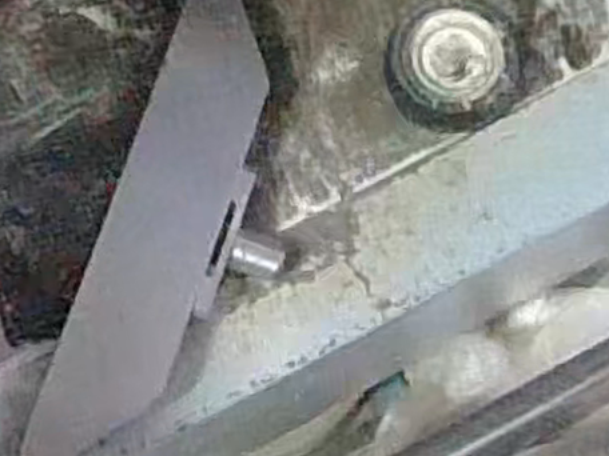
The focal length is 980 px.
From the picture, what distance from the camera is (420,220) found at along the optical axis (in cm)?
37.6

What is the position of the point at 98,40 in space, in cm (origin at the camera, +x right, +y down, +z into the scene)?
(-8.3, -7.5, 40.1)

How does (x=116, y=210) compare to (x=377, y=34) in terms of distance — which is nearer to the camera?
(x=116, y=210)

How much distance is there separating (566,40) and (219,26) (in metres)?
0.139

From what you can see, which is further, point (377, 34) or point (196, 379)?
point (377, 34)

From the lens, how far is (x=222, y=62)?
14.51 inches

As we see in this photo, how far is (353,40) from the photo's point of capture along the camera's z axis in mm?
398

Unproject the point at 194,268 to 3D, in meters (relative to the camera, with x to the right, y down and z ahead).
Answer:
(-0.039, 0.015, 0.350)

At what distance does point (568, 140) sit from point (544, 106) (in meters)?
0.017

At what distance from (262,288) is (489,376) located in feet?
0.689

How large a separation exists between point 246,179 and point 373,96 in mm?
67

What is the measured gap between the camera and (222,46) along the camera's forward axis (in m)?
0.370

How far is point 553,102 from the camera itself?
1.276ft

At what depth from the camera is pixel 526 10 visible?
401 mm

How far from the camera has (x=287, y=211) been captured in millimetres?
380

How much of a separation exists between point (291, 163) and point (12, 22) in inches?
5.01

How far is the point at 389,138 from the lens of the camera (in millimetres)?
388

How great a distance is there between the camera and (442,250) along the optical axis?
1.224 ft

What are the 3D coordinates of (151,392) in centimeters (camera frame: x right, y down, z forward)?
(-5.4, 5.8, 34.1)

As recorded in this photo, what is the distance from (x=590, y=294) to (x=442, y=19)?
0.823 feet
